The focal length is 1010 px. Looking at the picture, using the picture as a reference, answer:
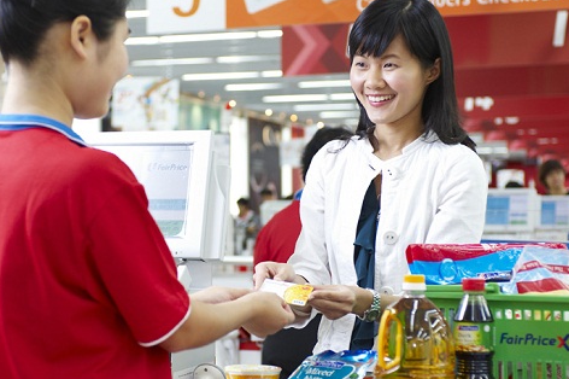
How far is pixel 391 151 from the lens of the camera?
7.97 feet

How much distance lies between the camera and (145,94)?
50.1 ft

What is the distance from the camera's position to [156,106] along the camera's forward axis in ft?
50.3

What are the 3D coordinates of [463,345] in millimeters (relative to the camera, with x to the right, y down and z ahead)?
(314, 274, 1782)

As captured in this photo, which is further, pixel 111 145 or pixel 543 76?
pixel 543 76

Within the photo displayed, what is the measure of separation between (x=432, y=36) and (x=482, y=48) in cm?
603

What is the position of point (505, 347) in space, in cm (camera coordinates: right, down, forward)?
(40, 28, 182)

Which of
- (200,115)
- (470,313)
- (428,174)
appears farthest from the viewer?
(200,115)

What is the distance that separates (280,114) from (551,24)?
2144cm

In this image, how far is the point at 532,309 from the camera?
1.80 meters

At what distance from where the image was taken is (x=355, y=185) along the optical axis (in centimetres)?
240

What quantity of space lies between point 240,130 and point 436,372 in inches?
987

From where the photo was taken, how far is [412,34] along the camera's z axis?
2287mm

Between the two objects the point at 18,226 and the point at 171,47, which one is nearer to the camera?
the point at 18,226

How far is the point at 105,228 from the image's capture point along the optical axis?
143 cm

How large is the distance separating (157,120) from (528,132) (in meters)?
11.9

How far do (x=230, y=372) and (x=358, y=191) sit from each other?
625 millimetres

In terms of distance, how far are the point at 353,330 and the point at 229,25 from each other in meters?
4.03

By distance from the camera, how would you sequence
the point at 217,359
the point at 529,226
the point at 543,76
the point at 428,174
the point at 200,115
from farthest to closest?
the point at 200,115, the point at 543,76, the point at 529,226, the point at 217,359, the point at 428,174

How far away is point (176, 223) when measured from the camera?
95.7 inches

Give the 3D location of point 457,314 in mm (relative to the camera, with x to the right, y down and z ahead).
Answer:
(306, 221, 1796)

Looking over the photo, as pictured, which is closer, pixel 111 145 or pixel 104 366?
pixel 104 366

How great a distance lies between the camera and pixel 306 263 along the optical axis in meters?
2.41
